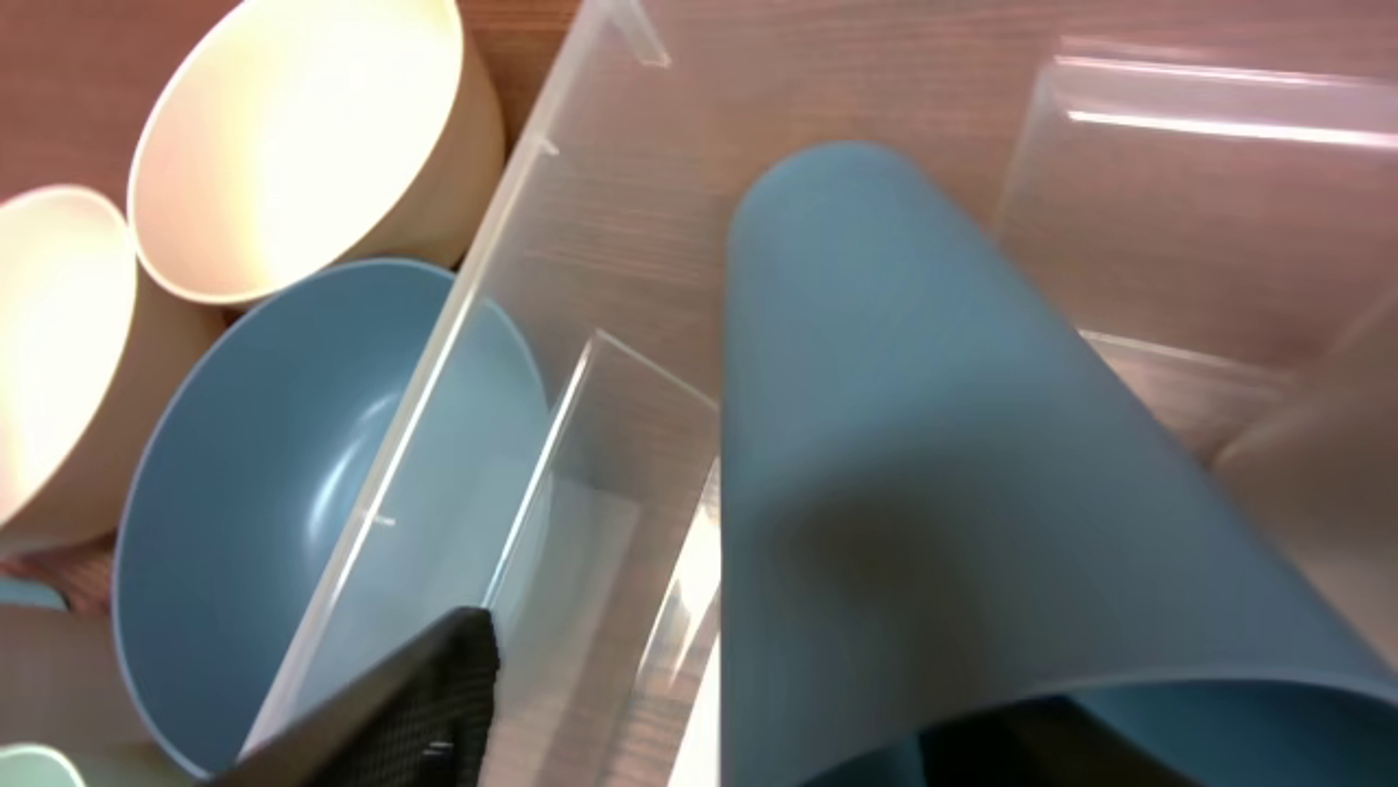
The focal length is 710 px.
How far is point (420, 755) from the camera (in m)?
0.073
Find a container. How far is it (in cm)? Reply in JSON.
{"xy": [84, 318], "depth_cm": 37.5}
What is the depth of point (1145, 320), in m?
0.226
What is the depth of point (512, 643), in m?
0.257
